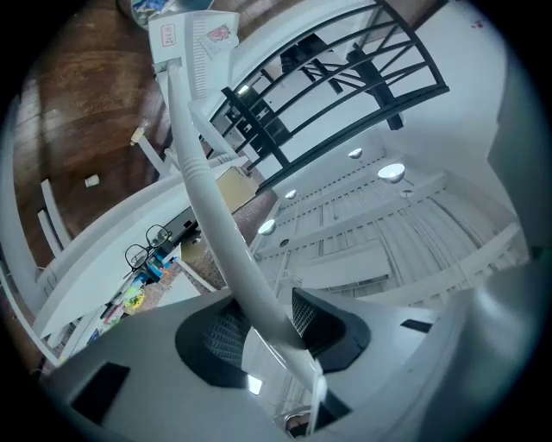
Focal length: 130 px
What's the z-distance of point [319, 280] from the camera, in meters? Answer: 1.97
I want to know how far point [199, 279] is from point [270, 130]. (in meters) Answer: 5.86
Please give distance of point [315, 191] from point [374, 173]. (in meters) Answer: 2.75
Where along the depth axis is point [230, 194], counting from the camera, in meters? Answer: 0.48
Let me know the depth of point [374, 173]. (in meters) Answer: 3.47
